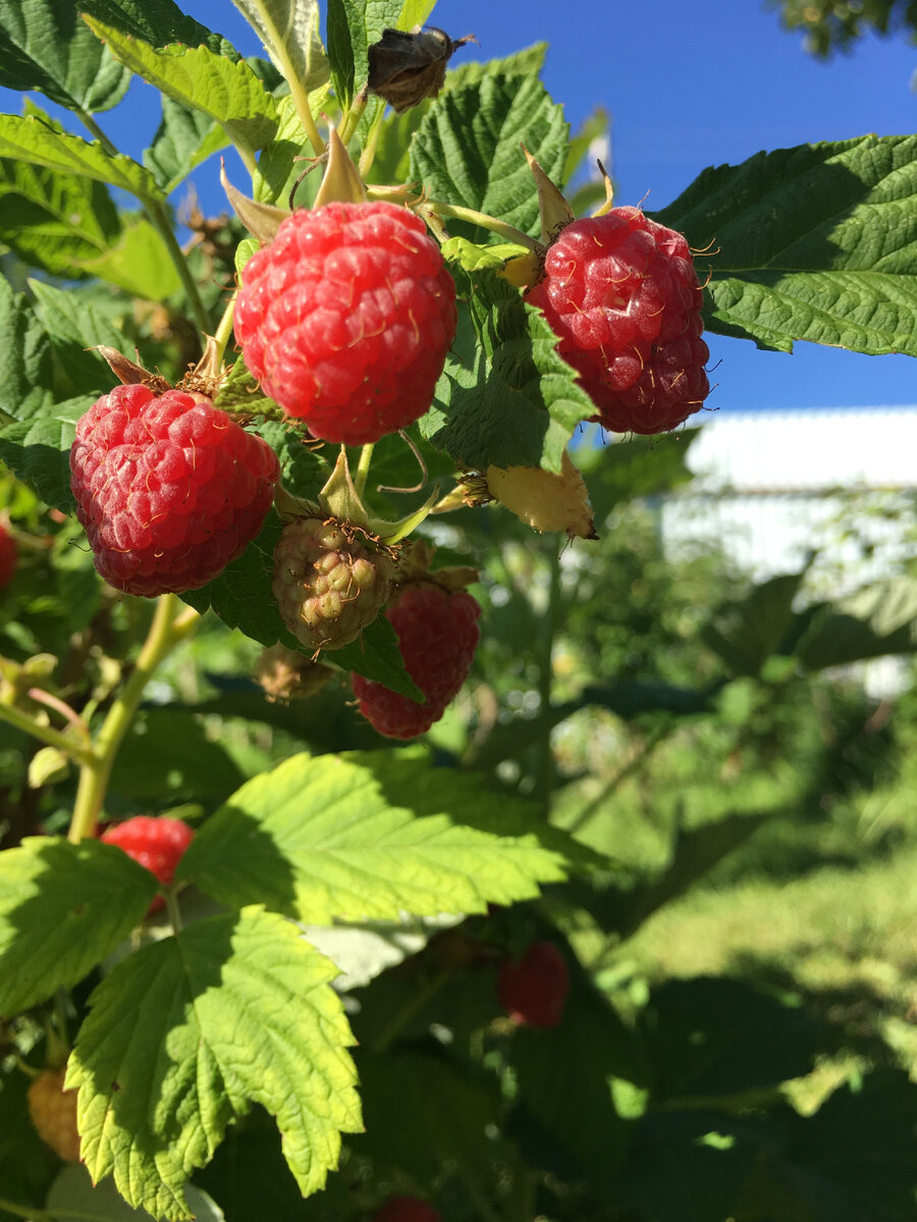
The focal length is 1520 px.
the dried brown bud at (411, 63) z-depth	137 mm
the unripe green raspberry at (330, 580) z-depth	135 mm
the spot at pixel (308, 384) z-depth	124 mm
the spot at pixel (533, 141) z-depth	157 mm
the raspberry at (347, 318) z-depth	125 mm
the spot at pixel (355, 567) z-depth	137 mm
